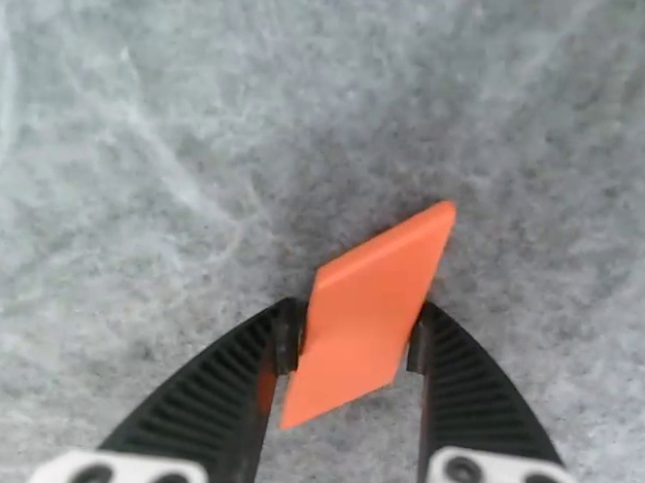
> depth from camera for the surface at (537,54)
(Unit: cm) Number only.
9.3
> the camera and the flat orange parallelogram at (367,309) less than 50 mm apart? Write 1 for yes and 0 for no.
0
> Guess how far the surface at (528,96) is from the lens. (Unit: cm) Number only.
9.7
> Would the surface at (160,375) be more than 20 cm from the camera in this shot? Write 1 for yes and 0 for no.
0
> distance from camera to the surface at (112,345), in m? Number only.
0.128
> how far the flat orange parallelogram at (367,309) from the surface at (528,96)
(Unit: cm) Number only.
5.8
